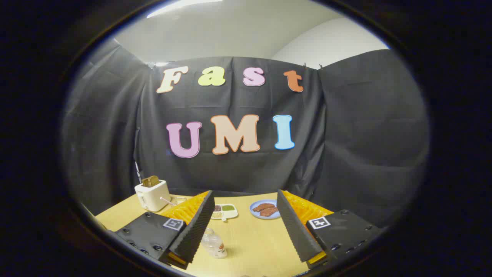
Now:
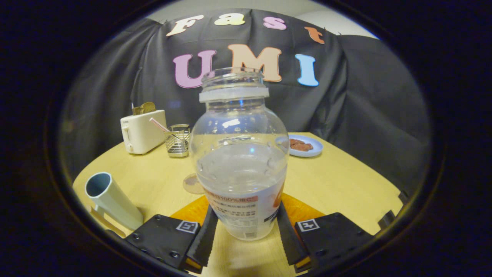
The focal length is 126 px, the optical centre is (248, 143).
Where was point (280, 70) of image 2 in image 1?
[258, 138]
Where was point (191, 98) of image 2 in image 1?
[186, 167]
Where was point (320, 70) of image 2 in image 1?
[297, 127]
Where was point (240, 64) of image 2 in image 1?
[222, 139]
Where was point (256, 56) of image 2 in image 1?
[235, 128]
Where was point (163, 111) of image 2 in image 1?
[165, 183]
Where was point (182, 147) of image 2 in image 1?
hidden
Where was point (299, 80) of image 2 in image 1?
[276, 145]
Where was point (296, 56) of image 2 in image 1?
[274, 118]
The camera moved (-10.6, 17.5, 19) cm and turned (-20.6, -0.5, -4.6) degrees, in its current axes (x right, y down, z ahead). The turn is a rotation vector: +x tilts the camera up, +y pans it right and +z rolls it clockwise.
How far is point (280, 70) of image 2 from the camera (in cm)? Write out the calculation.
Match in image 1: (258, 138)
Lens distortion: too large to triangulate
Estimated depth ≈ 64.5 cm
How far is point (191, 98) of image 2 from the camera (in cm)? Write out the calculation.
Match in image 1: (186, 167)
Lens distortion: too large to triangulate
Estimated depth ≈ 68.7 cm
